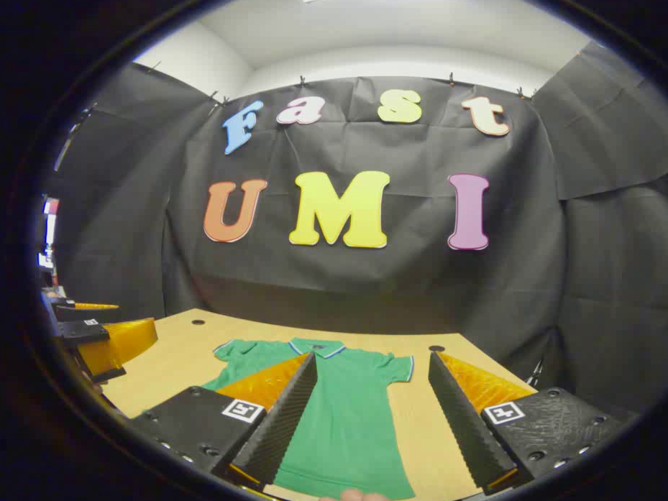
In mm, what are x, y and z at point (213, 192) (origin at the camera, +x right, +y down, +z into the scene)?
(-590, -309, 956)

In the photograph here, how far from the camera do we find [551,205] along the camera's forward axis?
558mm

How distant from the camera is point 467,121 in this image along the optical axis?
717mm

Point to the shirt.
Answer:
(346, 415)

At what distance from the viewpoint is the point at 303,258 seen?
0.825 metres

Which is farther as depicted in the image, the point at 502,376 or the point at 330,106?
the point at 330,106

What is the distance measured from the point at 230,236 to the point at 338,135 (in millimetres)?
652

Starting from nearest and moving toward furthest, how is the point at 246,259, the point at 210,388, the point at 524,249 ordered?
the point at 210,388
the point at 524,249
the point at 246,259

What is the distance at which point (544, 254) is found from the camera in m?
0.563

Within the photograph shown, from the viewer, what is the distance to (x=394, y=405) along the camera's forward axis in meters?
0.366

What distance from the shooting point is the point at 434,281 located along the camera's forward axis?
0.726 m

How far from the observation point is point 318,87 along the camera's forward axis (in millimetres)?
946

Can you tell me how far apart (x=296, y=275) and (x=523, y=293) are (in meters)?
0.833

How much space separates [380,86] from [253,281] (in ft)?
3.896

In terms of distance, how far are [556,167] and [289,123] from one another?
4.009 feet

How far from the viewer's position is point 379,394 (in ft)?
1.337

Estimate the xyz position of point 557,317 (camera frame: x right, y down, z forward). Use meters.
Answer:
(0.799, 0.283, 0.499)

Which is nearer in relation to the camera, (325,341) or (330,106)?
(325,341)
